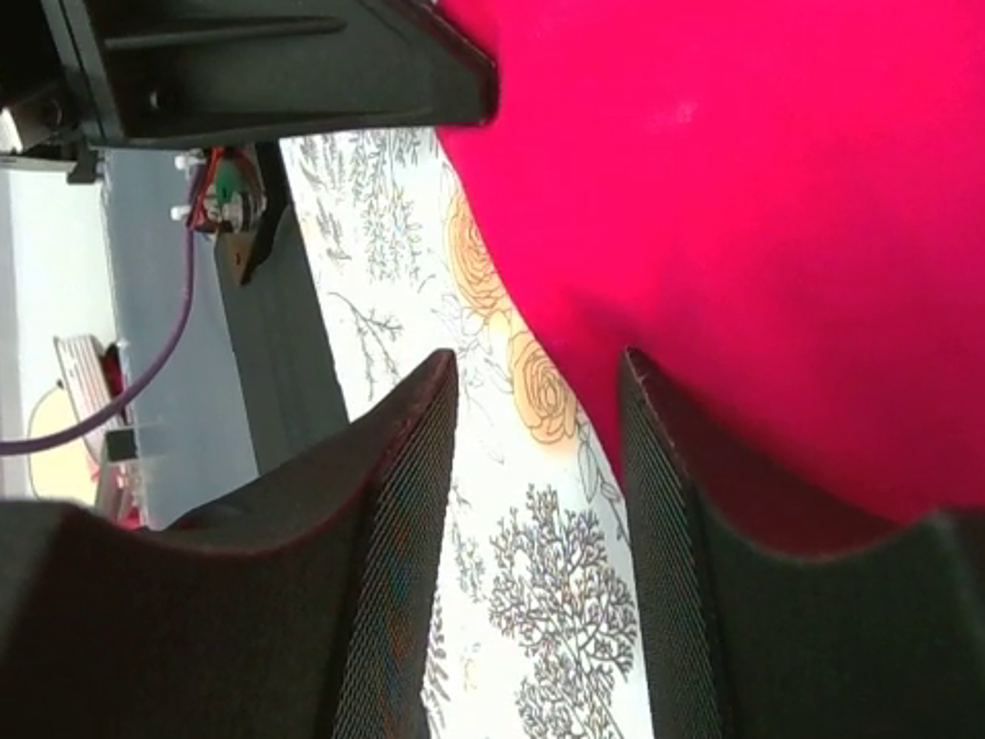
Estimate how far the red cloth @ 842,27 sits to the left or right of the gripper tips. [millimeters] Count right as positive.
41

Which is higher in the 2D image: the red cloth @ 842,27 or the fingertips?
the red cloth @ 842,27

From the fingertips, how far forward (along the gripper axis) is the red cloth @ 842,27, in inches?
0.5

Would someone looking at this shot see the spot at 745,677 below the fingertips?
yes

